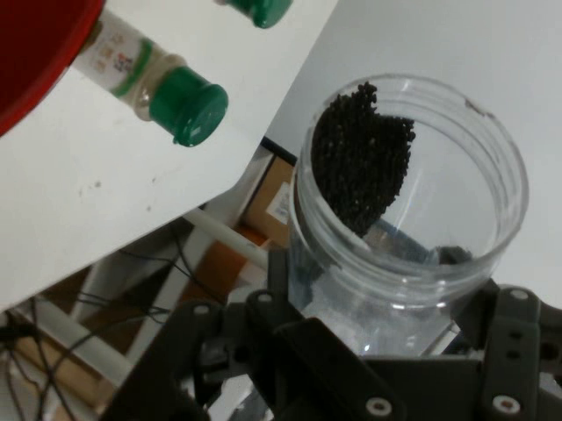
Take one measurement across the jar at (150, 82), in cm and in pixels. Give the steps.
Real size: about 3.3 cm
Endpoints: (132, 109), (170, 53)
Apparent size = sqrt((170 - 132)^2 + (109 - 53)^2) = 68 px
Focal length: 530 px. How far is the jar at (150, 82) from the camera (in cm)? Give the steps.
Depth = focal length * real size / apparent size = 530 * 3.3 / 68 = 25.7 cm
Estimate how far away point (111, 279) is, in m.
1.55
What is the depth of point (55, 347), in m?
1.63
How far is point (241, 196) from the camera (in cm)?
133.8
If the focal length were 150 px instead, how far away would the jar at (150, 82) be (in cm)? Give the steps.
Depth = focal length * real size / apparent size = 150 * 3.3 / 68 = 7.3 cm
